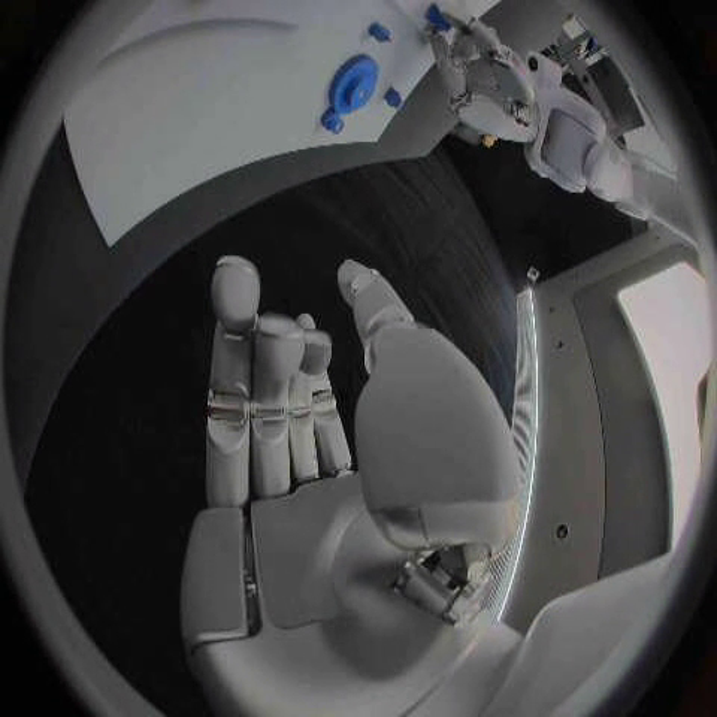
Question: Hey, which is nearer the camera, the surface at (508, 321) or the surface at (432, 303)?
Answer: surface at (432, 303)

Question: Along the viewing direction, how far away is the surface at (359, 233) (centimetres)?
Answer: 74

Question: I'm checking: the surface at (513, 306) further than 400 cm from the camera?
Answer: Nope.

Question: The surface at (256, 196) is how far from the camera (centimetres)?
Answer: 21

